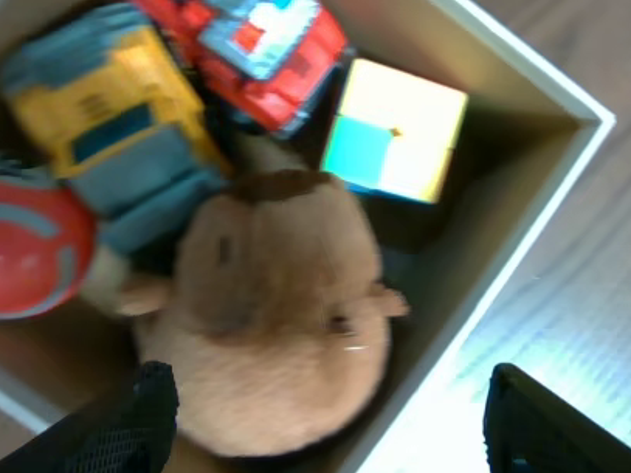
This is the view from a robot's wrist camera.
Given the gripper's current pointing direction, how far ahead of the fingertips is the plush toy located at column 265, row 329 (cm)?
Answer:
Along the tool axis, the plush toy located at column 265, row 329 sits beyond the tool tip by 6 cm.
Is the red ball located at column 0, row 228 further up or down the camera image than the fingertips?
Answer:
In the camera image, the red ball located at column 0, row 228 appears further up.
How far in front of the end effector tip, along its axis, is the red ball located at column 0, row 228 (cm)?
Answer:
The forward offset of the red ball located at column 0, row 228 from the gripper's fingertips along the tool axis is 7 cm.
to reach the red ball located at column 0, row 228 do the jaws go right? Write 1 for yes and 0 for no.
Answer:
0
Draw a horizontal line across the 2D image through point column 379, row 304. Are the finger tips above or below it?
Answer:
In the 2D image, the finger tips are below point column 379, row 304.
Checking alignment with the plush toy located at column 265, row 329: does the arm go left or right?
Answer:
The plush toy located at column 265, row 329 is positioned to the gripper's left.
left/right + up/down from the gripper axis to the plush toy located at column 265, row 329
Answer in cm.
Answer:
The sideways and vertical offset from the gripper's axis to the plush toy located at column 265, row 329 is 2 cm to the left and 3 cm down.
